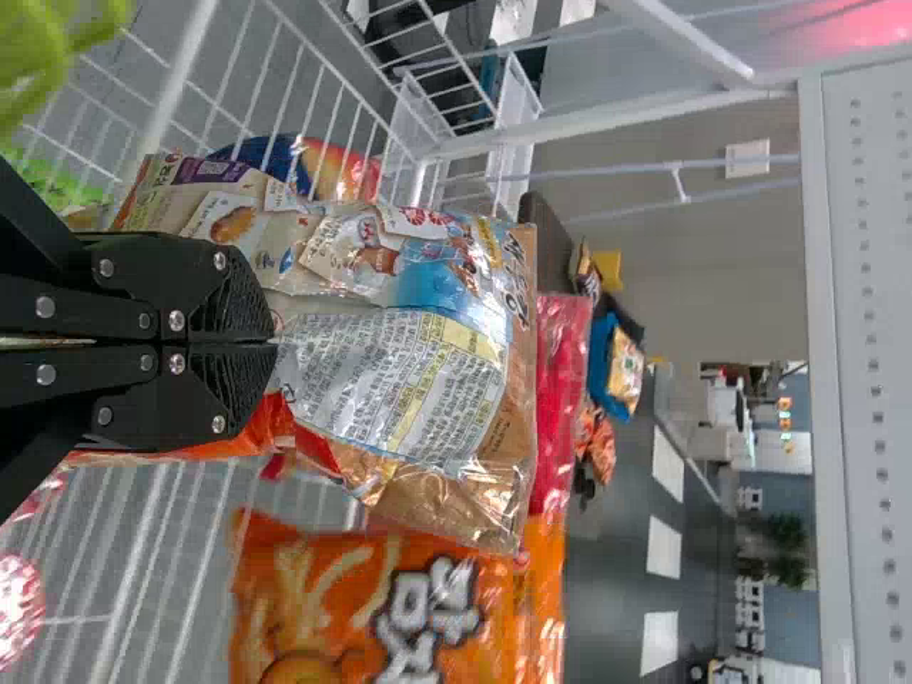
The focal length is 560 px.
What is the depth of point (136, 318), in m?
0.12
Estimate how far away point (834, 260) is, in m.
0.36
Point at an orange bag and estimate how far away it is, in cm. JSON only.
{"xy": [337, 609], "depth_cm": 34.9}
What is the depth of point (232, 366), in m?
0.16
